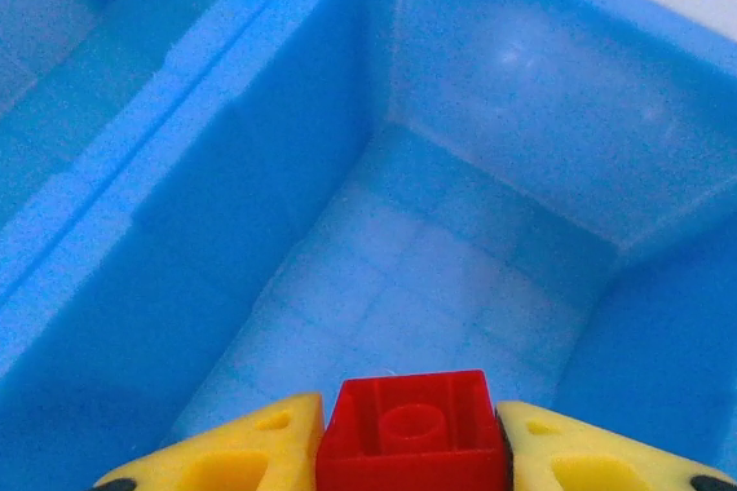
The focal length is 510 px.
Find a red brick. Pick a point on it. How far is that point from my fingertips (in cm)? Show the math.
Where the fingertips would meet: at (411, 426), depth ≈ 9.3 cm
Red brick: at (410, 447), depth ≈ 7.7 cm
Forward = object depth - fingertip depth = 7.7 - 9.3 = -1.6 cm
Right of the fingertips ≈ 0.0 cm
Down from the fingertips ≈ -0.3 cm
Distance = √(forward² + right² + down²) = √((-1.6)² + 0.0² + (-0.3)²) = 1.6 cm
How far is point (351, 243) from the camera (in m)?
0.22
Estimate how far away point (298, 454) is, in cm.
6.9
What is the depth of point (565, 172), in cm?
19.9
